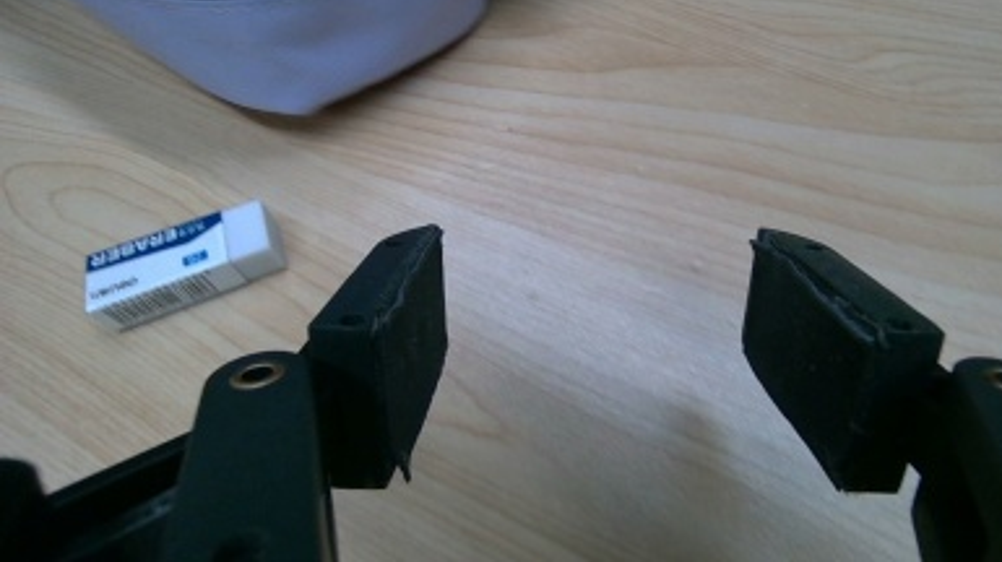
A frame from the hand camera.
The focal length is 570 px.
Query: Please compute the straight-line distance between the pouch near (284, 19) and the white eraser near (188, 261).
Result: 6.7 cm
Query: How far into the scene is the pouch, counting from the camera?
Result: 14.7 cm
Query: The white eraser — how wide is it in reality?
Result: 2.0 cm
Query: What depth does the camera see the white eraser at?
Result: 13.5 cm
